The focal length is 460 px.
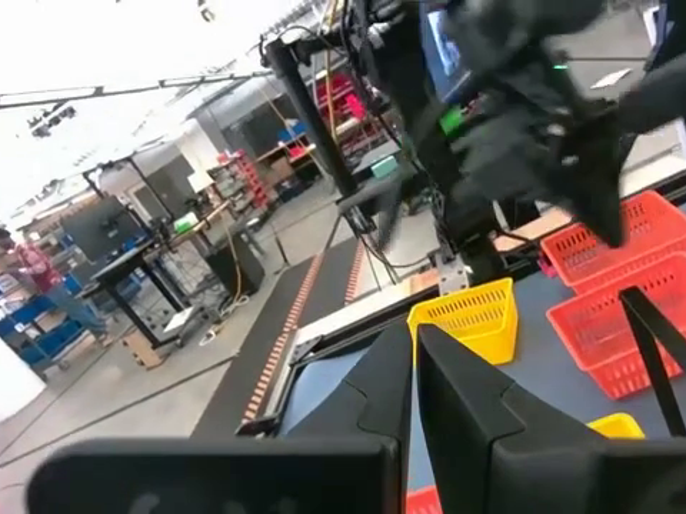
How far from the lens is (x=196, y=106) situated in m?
4.561

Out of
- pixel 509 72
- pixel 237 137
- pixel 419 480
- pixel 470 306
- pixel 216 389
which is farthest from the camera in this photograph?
pixel 237 137

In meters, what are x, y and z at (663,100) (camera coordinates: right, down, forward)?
(0.183, -0.089, 0.251)

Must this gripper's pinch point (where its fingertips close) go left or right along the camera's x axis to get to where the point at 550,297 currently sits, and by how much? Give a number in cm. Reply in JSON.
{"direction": "right", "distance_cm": 26.0}

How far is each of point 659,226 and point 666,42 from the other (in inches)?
9.17

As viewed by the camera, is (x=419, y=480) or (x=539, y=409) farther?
(x=419, y=480)

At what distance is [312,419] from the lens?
0.062m

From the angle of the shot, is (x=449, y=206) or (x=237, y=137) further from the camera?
(x=237, y=137)

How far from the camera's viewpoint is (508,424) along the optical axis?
0.194 ft

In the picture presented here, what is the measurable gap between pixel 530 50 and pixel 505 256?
47.2 centimetres

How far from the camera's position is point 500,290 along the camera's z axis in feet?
2.031

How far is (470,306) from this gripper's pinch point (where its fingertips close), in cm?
55.8

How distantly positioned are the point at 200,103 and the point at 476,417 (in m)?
4.945

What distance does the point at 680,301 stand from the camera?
46.2 centimetres

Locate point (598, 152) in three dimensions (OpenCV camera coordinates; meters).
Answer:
(0.170, -0.070, 0.296)

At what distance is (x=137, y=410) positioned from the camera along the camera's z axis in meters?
3.117

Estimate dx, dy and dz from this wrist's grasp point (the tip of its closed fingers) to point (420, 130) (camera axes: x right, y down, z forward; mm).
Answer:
(84, -183, 483)

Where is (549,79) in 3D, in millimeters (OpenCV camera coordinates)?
(136, -117, 296)

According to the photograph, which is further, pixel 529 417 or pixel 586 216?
pixel 586 216

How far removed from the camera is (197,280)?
4.071 m

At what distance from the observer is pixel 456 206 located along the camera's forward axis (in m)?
0.644

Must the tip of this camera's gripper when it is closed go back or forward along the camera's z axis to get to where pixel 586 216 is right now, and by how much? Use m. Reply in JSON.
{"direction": "forward", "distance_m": 0.213}

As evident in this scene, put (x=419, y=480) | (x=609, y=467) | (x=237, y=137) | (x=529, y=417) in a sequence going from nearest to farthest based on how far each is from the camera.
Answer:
(x=609, y=467)
(x=529, y=417)
(x=419, y=480)
(x=237, y=137)

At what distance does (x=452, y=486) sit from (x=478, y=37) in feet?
0.990

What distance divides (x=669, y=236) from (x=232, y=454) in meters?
0.634

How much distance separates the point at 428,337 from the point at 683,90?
0.254 m

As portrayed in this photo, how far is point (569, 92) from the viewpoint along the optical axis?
0.299 meters
